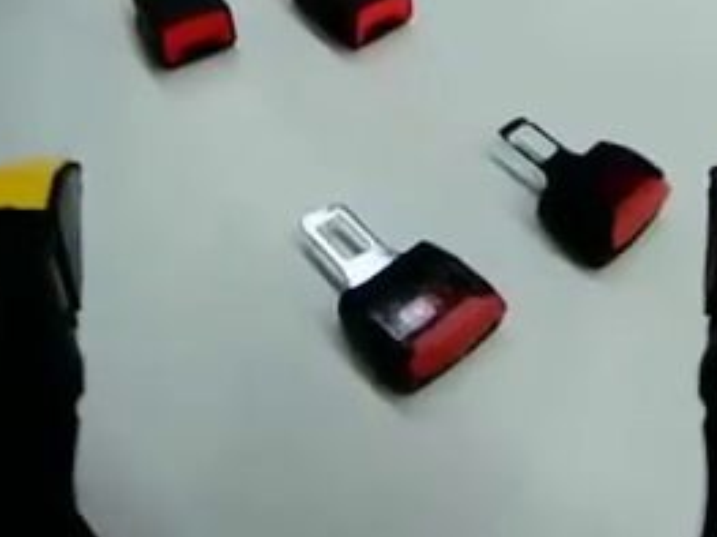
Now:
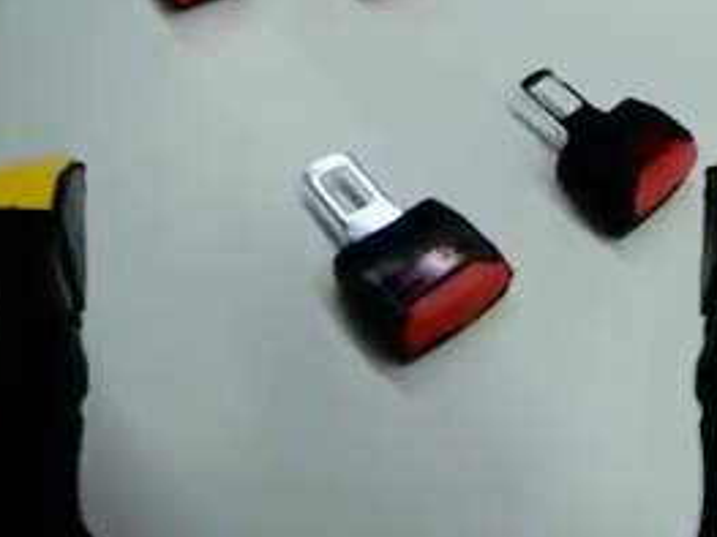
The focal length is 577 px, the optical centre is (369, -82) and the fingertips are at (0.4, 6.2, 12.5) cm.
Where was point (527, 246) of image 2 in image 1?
[515, 281]
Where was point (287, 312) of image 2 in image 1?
[291, 351]
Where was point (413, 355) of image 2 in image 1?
[415, 386]
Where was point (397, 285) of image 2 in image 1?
[398, 321]
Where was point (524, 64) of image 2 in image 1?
[501, 113]
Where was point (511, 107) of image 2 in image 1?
[491, 154]
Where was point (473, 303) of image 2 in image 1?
[470, 335]
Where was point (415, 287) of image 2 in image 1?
[416, 322]
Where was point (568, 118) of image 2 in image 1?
[546, 162]
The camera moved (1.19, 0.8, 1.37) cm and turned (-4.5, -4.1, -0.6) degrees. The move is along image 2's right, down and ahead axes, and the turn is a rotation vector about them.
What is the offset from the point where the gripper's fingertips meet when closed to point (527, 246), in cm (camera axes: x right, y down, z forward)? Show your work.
Same point in image 1: (515, 281)
Lens distortion: too large to triangulate
Depth by eye: about 19.2 cm
Right of the camera: about 6.1 cm
Down from the camera: about 12.8 cm
Offset = (right, down, depth) - fingertips = (6.1, 12.8, 19.2) - (0.4, 6.2, 12.5) = (5.7, 6.6, 6.7) cm
Between the fingers? no
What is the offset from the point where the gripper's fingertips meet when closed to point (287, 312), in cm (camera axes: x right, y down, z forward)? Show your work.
Same point in image 1: (291, 351)
Lens distortion: too large to triangulate
Depth by eye: about 17.0 cm
Right of the camera: about -2.9 cm
Down from the camera: about 14.1 cm
Offset = (right, down, depth) - fingertips = (-2.9, 14.1, 17.0) - (0.4, 6.2, 12.5) = (-3.3, 7.9, 4.5) cm
Between the fingers? no
